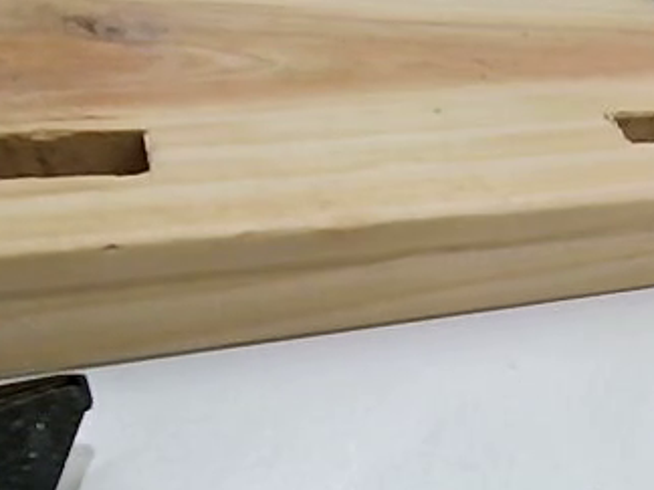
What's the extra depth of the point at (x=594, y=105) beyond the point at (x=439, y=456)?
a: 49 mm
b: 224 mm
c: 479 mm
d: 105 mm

a: 49 mm

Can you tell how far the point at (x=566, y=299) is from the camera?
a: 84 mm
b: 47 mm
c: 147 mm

c: 147 mm

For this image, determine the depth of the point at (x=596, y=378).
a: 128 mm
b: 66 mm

a: 128 mm

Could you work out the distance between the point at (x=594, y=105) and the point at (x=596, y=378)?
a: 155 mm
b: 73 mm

b: 73 mm

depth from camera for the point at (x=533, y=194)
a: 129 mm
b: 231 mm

a: 129 mm

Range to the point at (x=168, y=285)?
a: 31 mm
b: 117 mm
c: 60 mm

b: 117 mm

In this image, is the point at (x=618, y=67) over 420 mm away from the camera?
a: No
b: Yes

a: No

